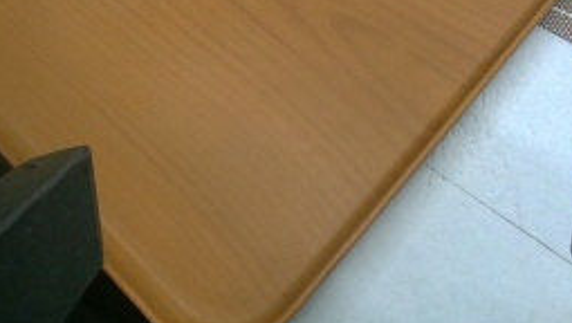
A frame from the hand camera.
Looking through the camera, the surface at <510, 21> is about 0.21 meters away.
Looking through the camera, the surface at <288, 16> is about 0.23 meters away.
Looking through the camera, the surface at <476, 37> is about 0.21 meters away.
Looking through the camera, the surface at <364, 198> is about 0.19 meters away.
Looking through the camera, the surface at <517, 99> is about 0.20 meters away.
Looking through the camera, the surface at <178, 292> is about 0.18 meters away.
